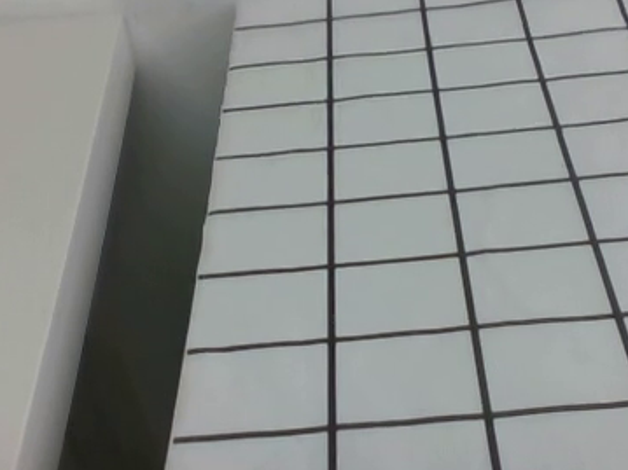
[INFO] camera depth of the surface at (149, 186): 68.5cm
[INFO] the surface at (490, 448) depth estimate: 35.4cm
[INFO] measured depth of the surface at (532, 428): 34.8cm
[INFO] the surface at (625, 241) → the surface at (307, 336) length: 13.3cm
[INFO] the surface at (23, 414) distance from lens: 38.6cm
